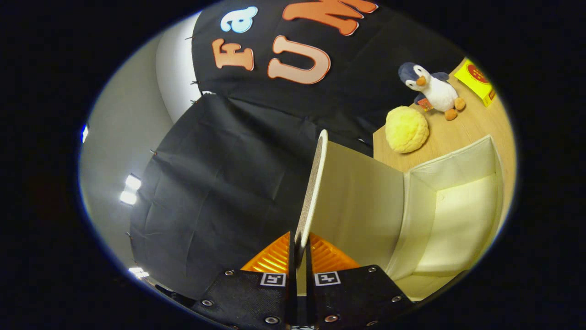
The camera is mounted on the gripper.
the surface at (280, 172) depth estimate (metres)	0.817
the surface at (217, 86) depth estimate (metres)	0.785
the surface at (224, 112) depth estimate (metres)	0.838
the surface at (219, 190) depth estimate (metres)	0.715
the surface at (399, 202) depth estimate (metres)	0.207
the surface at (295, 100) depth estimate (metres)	0.812
